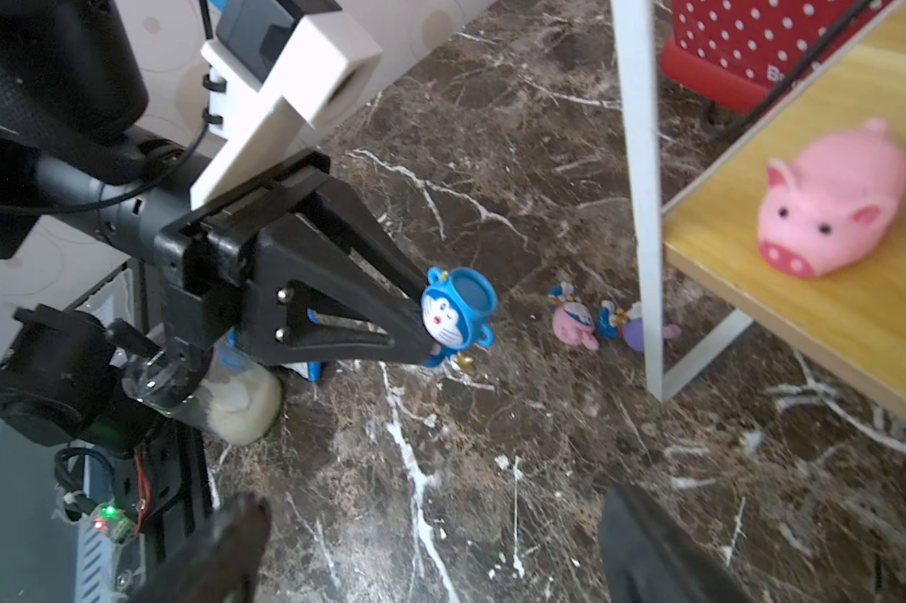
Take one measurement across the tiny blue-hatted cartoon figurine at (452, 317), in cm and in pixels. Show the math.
Physical span ≈ 2.7 cm
Edges: (422, 315), (488, 320)
Span in pixels = sqrt((488 - 422)^2 + (320 - 315)^2) = 66 px
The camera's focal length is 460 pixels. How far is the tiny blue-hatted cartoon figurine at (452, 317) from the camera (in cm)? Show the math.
Depth = focal length * physical span / span in pixels = 460 * 2.7 / 66 = 18.8 cm
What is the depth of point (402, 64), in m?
0.740
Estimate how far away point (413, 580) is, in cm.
29.3
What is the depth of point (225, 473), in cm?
39.8
